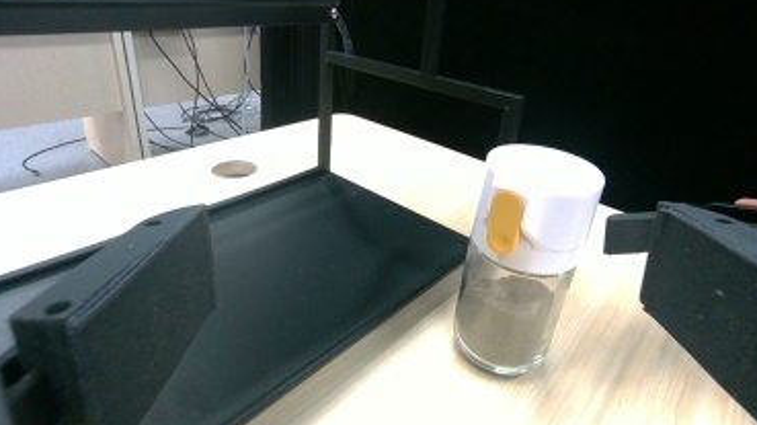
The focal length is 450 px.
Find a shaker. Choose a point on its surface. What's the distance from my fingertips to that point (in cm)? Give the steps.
Where the fingertips would meet: pixel (429, 215), depth: about 11.4 cm
Shaker: pixel (544, 183), depth: about 20.4 cm
Forward = object depth - fingertip depth = 20.4 - 11.4 = 9.0 cm
Right of the fingertips: about 6.0 cm
Down from the fingertips: about -0.8 cm
Straight-line distance = sqrt(forward^2 + right^2 + down^2) = sqrt(9.0^2 + 6.0^2 + (-0.8)^2) = 10.8 cm
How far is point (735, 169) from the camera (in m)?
0.882
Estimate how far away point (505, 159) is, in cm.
22.8
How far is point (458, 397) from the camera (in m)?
0.252
